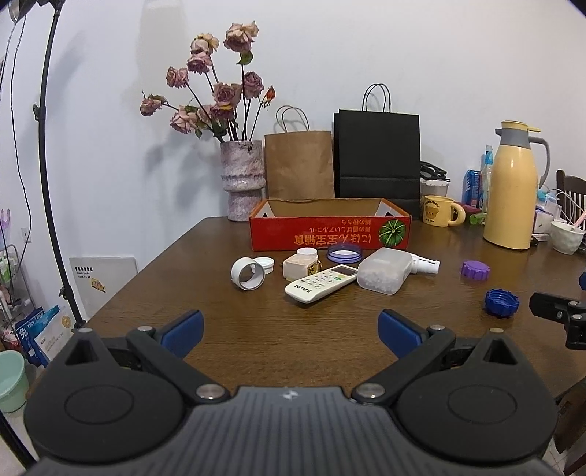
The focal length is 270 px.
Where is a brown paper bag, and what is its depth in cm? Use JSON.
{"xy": [300, 162], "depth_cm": 79.4}
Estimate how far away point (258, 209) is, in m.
0.62
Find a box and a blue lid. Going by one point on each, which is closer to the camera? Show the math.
Box: at (281, 225), depth ≈ 53.3 cm
Blue lid: at (501, 303), depth ≈ 27.6 cm
Compare the depths: 27.6 < 53.3
Closer: blue lid
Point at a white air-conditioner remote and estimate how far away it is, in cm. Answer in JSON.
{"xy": [316, 286], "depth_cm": 35.6}
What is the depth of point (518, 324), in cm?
25.8
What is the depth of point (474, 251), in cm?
51.0
